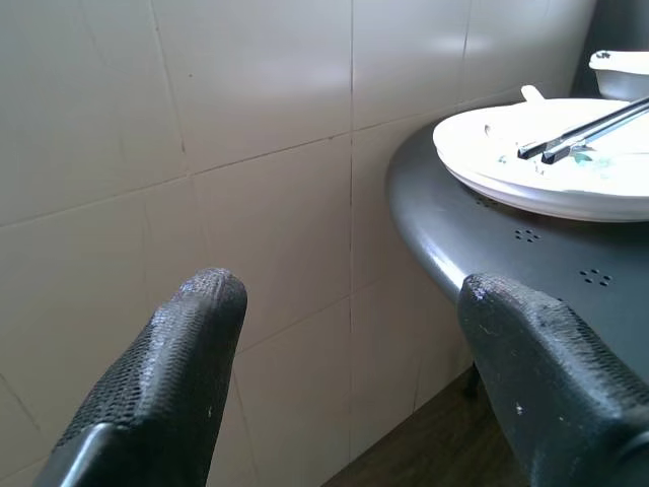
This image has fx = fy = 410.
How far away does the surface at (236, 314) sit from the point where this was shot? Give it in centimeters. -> 9.2 centimeters
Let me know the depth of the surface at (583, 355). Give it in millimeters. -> 64 millimeters
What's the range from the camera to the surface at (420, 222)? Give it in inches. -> 13.4 inches
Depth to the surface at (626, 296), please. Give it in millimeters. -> 248 millimeters
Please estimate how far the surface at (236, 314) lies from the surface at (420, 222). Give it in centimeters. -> 27.0 centimeters
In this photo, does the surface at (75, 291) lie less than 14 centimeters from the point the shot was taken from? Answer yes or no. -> No
